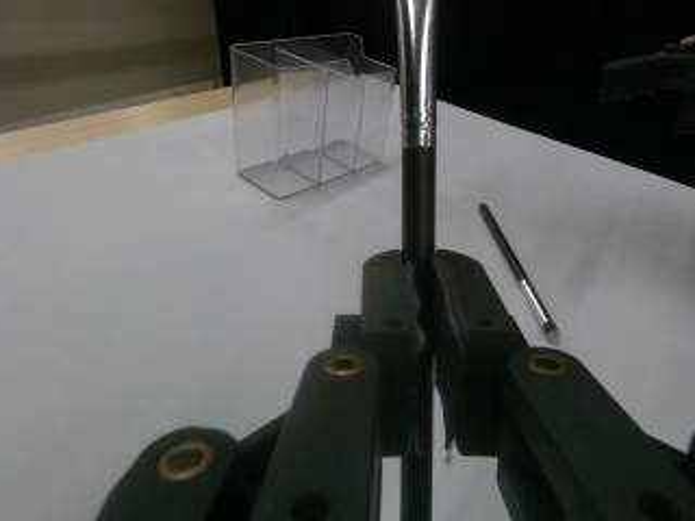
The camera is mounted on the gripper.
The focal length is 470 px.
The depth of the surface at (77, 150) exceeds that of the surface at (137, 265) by 10 cm.
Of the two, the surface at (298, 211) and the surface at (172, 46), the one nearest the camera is the surface at (298, 211).
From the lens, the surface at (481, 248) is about 34 cm away.
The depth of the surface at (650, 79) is 29 cm.
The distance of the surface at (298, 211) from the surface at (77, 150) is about 19 cm.
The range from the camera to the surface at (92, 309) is 26 cm.
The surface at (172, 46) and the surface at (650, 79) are 161 cm apart.
